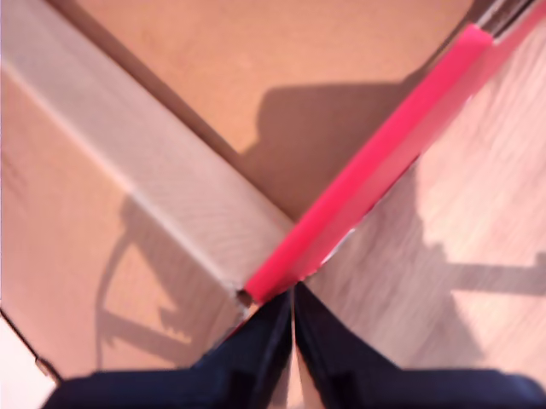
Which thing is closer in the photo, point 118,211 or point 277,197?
point 118,211

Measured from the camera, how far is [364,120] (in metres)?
0.200

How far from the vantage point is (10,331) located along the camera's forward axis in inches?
9.71

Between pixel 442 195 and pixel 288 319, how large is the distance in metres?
0.116

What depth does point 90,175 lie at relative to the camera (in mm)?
119

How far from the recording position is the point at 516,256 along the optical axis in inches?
7.07

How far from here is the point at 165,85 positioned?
0.779ft

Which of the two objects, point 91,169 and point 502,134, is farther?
point 502,134

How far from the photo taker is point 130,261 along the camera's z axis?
12.5cm

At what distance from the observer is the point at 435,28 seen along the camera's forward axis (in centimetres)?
18.9

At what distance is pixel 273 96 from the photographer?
21.6 cm

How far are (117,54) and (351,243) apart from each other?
189 millimetres

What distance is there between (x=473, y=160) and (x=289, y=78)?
0.341ft

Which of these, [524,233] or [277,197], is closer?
[524,233]

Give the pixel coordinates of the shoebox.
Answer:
[384, 163]

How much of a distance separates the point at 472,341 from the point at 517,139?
9.7 cm

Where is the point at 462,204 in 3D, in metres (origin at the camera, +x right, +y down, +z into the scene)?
(0.087, -0.004, 0.187)

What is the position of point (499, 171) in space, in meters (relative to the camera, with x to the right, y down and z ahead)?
(0.102, -0.019, 0.182)
